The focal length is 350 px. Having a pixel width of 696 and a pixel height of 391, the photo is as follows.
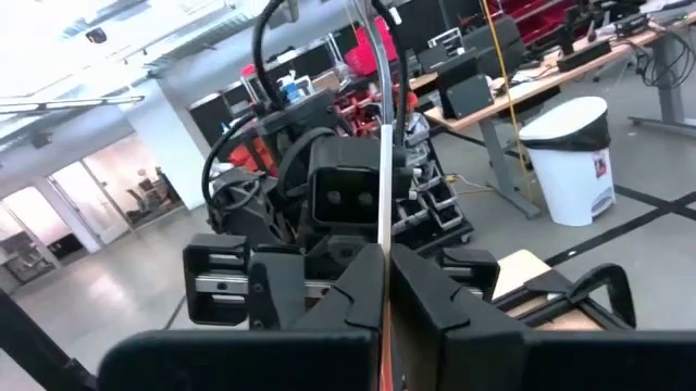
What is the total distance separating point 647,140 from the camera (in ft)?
7.978

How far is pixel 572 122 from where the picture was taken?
5.799ft

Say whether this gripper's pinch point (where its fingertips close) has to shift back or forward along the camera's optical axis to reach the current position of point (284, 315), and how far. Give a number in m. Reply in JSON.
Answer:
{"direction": "forward", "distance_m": 0.069}

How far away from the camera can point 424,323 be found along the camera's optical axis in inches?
2.62

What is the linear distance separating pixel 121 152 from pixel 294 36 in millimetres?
2789

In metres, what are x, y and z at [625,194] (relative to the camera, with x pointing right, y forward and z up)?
(1.614, 2.031, 0.017)

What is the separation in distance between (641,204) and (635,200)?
48 millimetres

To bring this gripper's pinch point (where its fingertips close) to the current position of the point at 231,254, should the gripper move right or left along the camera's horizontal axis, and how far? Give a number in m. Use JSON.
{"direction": "left", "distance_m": 0.080}

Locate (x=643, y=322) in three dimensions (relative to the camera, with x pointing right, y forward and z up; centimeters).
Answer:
(113.6, 134.5, -48.1)

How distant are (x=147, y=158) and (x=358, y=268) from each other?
5494mm

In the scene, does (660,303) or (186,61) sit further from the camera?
(186,61)

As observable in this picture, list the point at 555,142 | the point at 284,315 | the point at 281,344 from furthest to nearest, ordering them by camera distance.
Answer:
1. the point at 555,142
2. the point at 284,315
3. the point at 281,344

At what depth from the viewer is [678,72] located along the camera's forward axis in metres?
2.189

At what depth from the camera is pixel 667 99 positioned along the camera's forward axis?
2.331 m

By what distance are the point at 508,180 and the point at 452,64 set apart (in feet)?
3.386

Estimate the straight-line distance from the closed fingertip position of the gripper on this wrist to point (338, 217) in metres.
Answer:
0.110

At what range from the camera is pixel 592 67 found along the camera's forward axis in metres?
1.879

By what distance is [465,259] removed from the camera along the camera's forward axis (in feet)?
0.670

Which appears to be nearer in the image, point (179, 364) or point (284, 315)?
point (179, 364)

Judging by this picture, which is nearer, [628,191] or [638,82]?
[628,191]

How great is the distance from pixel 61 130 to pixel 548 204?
5526mm

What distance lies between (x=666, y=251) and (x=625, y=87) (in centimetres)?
249.7

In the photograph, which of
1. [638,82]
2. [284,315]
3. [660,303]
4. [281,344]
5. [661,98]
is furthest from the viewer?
[638,82]

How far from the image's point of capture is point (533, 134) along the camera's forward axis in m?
1.851

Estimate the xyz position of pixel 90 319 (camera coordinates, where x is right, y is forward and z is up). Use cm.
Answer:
(-268.8, 360.6, -126.8)

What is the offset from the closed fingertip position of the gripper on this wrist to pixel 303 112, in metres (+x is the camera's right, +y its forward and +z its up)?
(-0.044, 0.146, 0.081)

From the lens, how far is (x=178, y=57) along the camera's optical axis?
453.4cm
